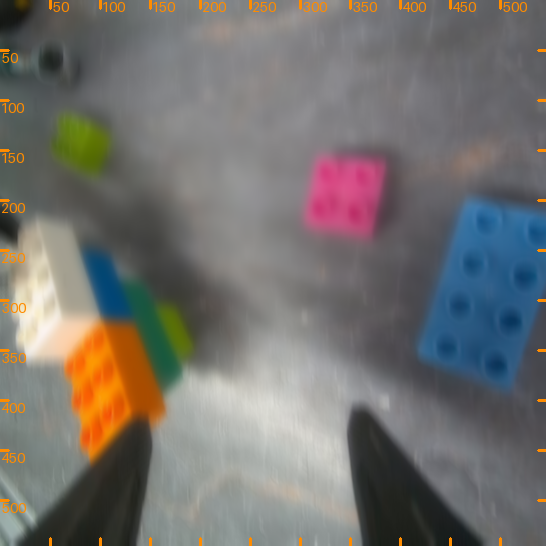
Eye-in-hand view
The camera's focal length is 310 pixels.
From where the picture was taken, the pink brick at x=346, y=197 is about 143 millimetres away.
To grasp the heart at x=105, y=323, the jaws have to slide left.
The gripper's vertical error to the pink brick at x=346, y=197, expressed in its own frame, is 50 millimetres up.
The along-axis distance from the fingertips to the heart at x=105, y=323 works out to 53 millimetres.
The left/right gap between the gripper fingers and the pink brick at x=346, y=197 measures 47 millimetres right.
